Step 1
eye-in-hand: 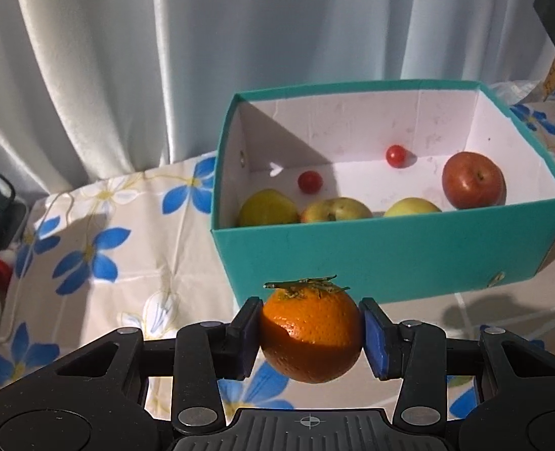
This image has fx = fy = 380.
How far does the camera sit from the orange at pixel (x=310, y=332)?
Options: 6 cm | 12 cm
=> 12 cm
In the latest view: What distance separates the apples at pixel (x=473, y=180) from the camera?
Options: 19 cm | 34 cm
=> 34 cm
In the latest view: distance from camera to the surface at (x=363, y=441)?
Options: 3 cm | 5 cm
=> 5 cm
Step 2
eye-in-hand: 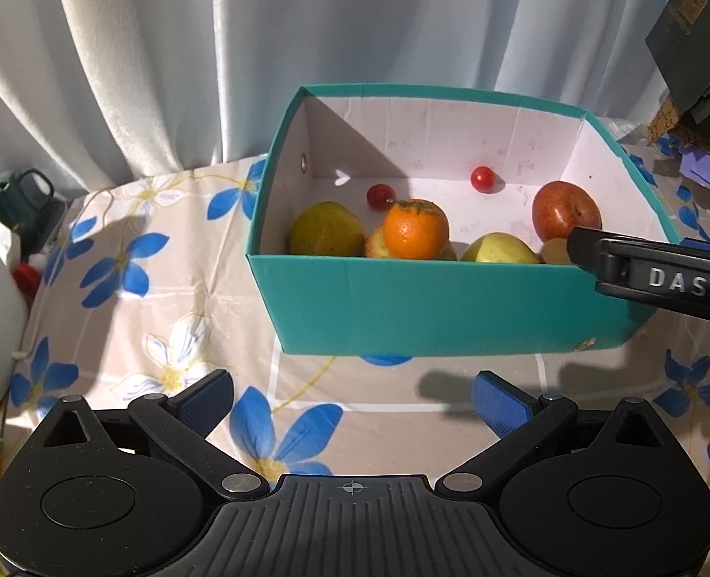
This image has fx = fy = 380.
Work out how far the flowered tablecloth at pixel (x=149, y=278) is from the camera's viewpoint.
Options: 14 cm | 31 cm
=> 31 cm
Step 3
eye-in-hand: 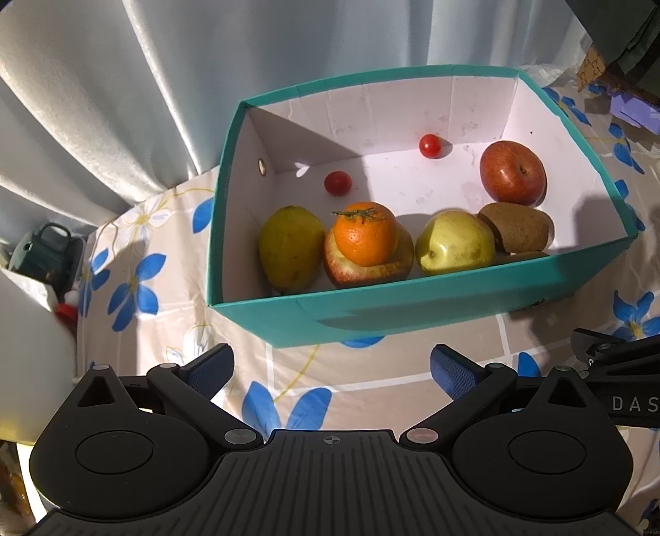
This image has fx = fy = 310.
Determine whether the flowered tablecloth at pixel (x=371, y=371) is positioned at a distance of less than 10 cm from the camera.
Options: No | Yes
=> No
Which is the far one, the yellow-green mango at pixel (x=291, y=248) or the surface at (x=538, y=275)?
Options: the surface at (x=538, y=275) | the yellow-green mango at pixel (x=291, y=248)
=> the yellow-green mango at pixel (x=291, y=248)
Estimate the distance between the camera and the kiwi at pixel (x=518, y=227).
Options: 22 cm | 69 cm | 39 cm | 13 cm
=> 22 cm
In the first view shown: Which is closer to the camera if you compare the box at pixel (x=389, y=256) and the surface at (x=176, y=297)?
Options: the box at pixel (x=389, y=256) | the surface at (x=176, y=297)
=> the box at pixel (x=389, y=256)
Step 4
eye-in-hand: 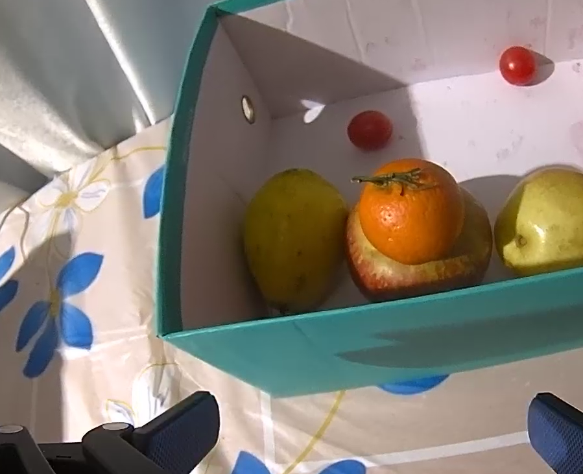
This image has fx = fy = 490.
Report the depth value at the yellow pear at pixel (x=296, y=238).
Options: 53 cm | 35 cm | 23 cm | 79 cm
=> 23 cm
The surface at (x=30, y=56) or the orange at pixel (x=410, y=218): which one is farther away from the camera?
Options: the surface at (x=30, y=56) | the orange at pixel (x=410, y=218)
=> the surface at (x=30, y=56)
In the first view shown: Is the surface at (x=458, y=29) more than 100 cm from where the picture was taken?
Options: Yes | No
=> No
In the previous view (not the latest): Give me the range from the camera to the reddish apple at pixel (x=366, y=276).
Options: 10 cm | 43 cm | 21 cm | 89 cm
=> 21 cm
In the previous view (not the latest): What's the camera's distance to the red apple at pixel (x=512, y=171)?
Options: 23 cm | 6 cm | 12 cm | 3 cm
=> 23 cm
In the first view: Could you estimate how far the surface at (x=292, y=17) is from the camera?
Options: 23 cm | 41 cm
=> 41 cm
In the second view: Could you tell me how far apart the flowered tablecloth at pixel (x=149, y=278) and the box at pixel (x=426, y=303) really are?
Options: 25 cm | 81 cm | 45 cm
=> 25 cm
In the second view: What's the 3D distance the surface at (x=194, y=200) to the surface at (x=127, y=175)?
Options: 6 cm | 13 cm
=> 13 cm
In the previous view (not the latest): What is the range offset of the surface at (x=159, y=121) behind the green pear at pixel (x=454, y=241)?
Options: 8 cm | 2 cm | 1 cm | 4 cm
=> 8 cm
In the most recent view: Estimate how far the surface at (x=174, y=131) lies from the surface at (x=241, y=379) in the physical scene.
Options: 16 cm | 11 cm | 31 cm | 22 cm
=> 11 cm
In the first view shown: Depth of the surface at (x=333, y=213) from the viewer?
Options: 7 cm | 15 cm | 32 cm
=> 32 cm
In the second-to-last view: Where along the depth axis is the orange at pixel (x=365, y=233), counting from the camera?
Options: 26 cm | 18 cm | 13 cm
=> 18 cm
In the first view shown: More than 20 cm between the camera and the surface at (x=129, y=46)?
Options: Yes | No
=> Yes
